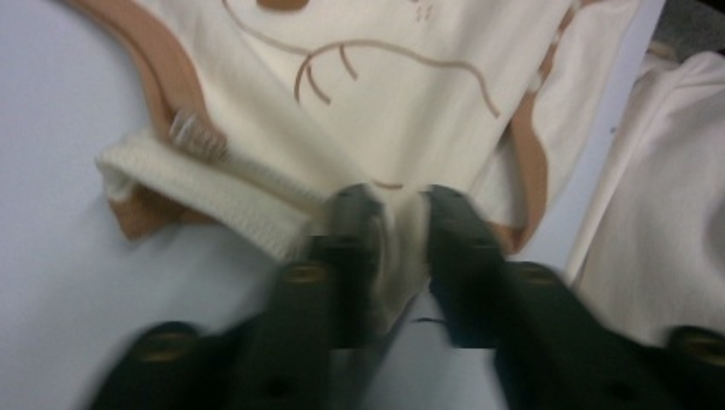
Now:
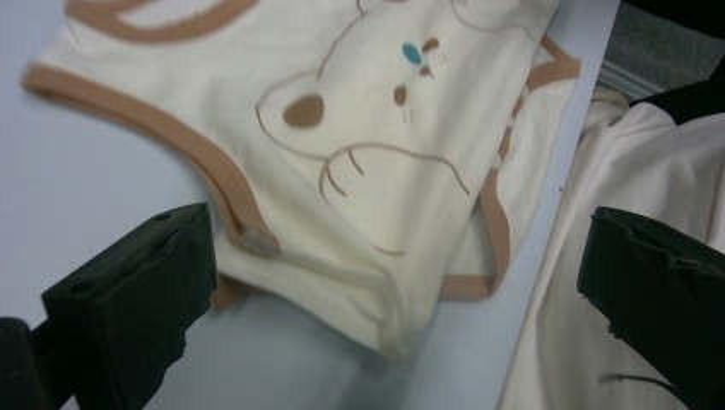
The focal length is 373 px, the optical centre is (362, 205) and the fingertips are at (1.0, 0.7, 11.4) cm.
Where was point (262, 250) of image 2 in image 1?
[200, 149]
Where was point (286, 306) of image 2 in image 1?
[232, 239]
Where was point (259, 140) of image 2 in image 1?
[217, 18]
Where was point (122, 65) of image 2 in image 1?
out of view
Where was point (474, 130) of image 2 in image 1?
[510, 36]
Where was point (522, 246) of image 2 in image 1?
[562, 193]
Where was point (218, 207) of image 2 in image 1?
[146, 95]
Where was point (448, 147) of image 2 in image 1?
[476, 53]
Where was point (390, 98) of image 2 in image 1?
out of view
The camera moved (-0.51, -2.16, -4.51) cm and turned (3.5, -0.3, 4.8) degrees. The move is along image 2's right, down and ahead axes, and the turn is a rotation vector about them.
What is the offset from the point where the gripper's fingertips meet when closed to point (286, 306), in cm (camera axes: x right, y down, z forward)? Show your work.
Match in image 1: (232, 239)
Lens distortion: small
Without the rotation = (232, 239) rotated by (-3.5, 0.3, -4.8) degrees = (237, 273)
Shift in x = 237 - 286 = -49 px
Pixels from centre = 237 - 362 = -125 px
Depth = (focal length * move right - pixels from centre * move ahead) / shift = (373 * (-0.51) - (-125) * (-4.51)) / (-49) = (-190.23 - 563.75) / (-49) = -753.98 / (-49) = 15.4 cm
Right of the camera = (x - centre x) * depth / focal length = (286 - 362) * 15.4 / 373 = -3.1 cm
Down from the camera = (y - centre y) * depth / focal length = (306 - 205) * 15.4 / 373 = 4.2 cm
From the fingertips = (right, down, depth) - fingertips = (-3.1, 4.2, 15.4) - (1.0, 0.7, 11.4) = (-4.1, 3.5, 4.0) cm
Between the fingers? no
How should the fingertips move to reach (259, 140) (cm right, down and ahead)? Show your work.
Match in image 1: (217, 18)
Lens distortion: small
Without the rotation = (217, 18) rotated by (-3.5, 0.3, -4.8) degrees = (209, 58)
Shift in y = 58 - 140 = -82 px
Pixels from centre = 58 - 205 = -147 px
Depth = (focal length * move down - pixels from centre * move ahead) / shift = (373 * (-2.16) - (-147) * (-4.51)) / (-82) = (-805.68 - 662.97) / (-82) = -1468.65 / (-82) = 17.9 cm
Right of the camera = (x - centre x) * depth / focal length = (259 - 362) * 17.9 / 373 = -4.9 cm
Down from the camera = (y - centre y) * depth / focal length = (140 - 205) * 17.9 / 373 = -3.1 cm
From the fingertips = (right, down, depth) - fingertips = (-4.9, -3.1, 17.9) - (1.0, 0.7, 11.4) = (-5.9, -3.8, 6.5) cm
Between the fingers? no
